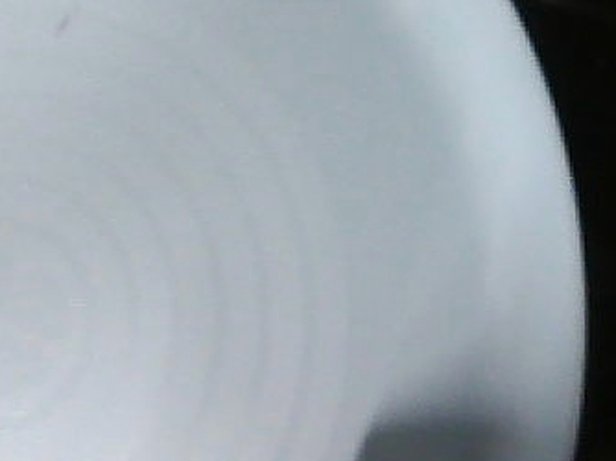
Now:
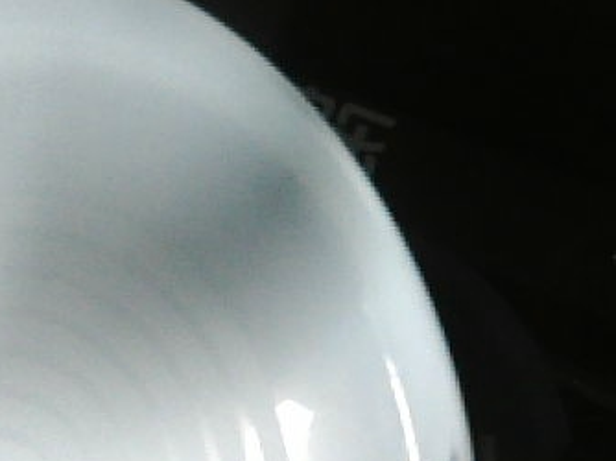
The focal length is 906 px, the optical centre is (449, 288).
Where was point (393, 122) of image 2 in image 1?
out of view
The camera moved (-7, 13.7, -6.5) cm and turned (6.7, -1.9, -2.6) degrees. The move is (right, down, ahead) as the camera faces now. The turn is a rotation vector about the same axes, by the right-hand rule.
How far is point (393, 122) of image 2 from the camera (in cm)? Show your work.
In image 1: out of view, so can't triangulate
Estimated depth ≈ 20.0 cm
